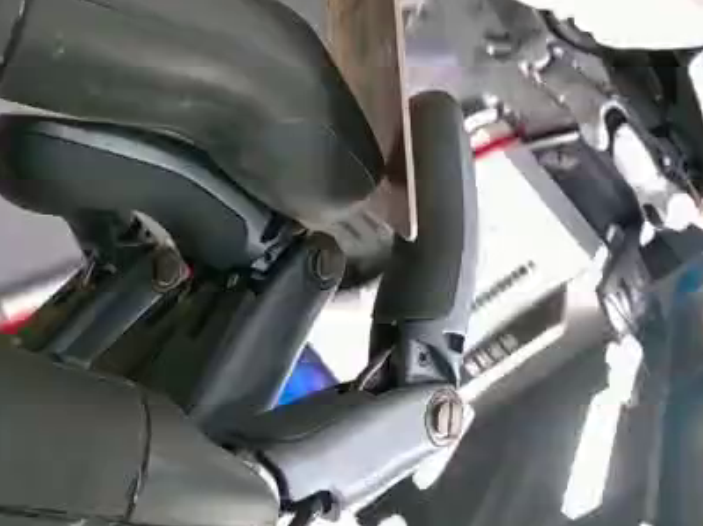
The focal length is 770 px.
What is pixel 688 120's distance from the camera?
6.476 ft

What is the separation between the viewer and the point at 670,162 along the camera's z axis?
6.576ft

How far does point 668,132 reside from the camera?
202.9 cm

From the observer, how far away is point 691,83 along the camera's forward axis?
192.7 cm
